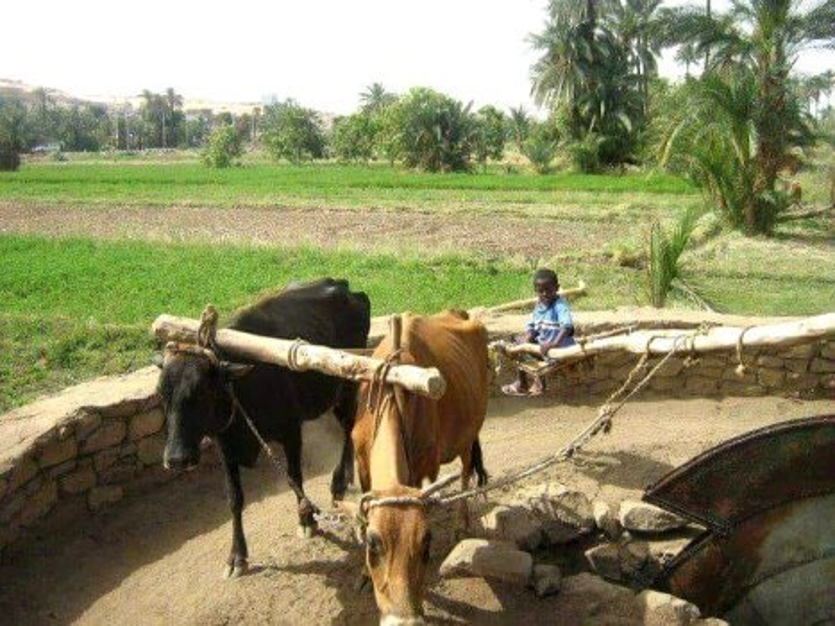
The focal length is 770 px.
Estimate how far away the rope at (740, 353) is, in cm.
414.8
